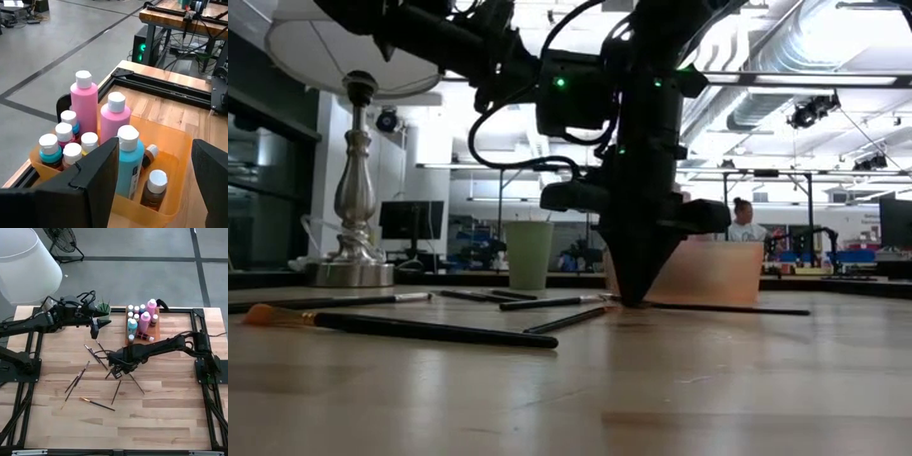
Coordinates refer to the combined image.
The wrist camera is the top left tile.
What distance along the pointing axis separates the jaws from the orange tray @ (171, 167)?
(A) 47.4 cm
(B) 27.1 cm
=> (B)
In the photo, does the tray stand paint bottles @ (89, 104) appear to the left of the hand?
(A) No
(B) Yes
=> (B)
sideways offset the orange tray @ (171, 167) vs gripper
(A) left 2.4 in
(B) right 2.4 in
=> (B)
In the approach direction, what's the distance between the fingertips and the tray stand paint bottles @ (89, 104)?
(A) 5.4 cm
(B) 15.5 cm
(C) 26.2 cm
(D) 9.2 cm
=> (C)
